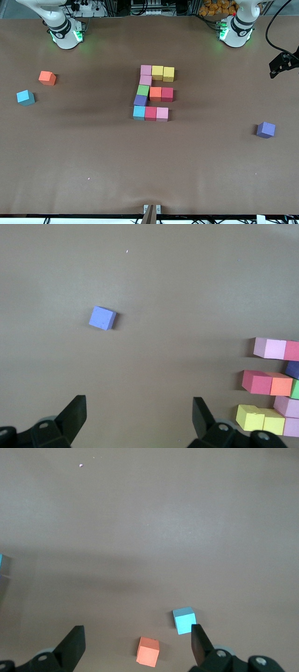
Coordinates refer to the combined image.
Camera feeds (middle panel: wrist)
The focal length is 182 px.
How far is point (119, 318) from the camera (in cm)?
61.4
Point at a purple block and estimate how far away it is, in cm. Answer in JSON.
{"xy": [103, 317], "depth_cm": 55.4}
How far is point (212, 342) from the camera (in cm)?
61.5
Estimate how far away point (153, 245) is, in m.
0.583
